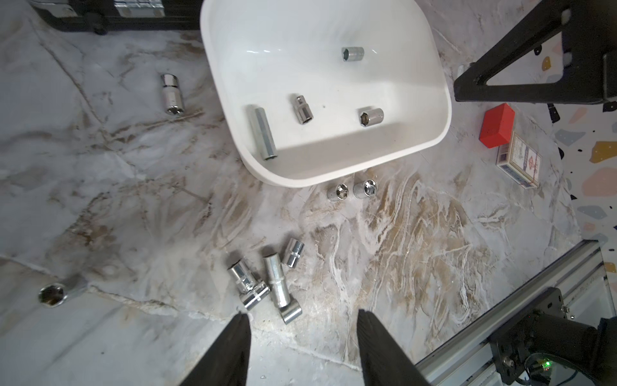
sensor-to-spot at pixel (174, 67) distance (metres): 0.207
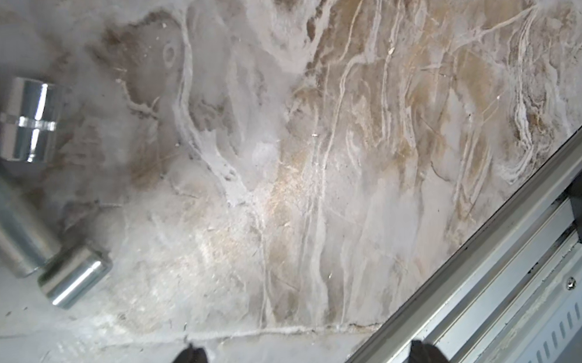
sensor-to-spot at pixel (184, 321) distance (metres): 0.182
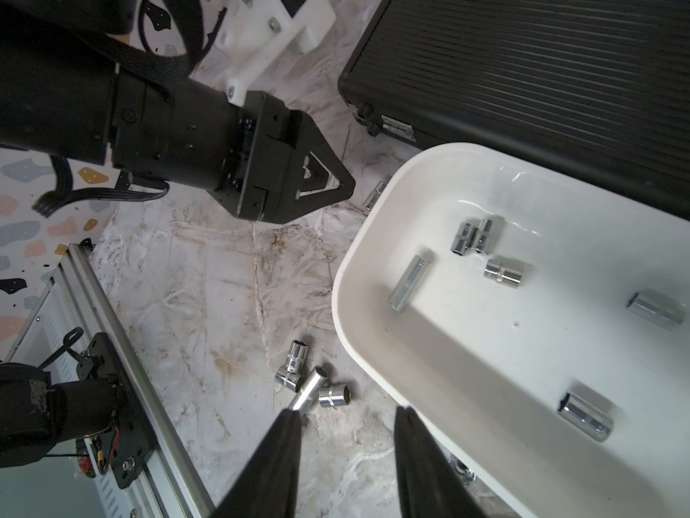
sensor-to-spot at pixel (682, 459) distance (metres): 0.172
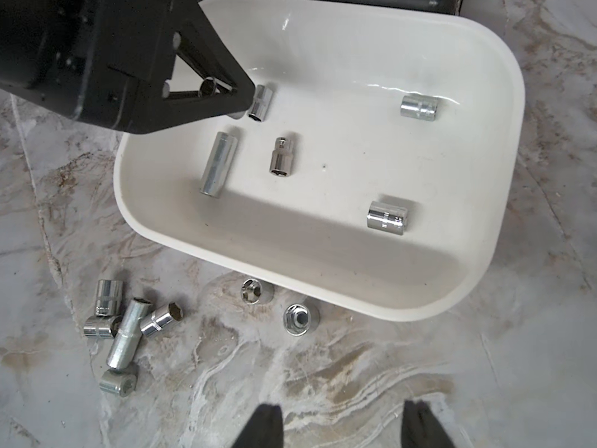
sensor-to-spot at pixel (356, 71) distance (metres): 0.276
